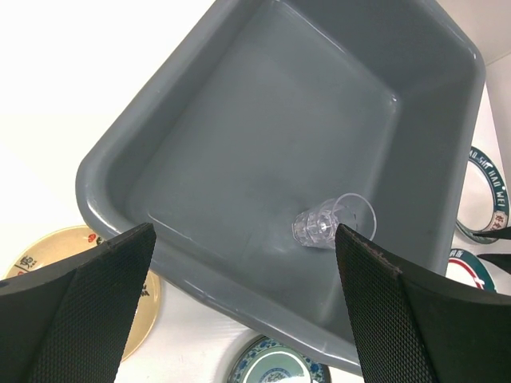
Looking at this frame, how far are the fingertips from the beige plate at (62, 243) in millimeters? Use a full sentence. The straight-line distance between the gripper tips and the beige plate is 261 mm.
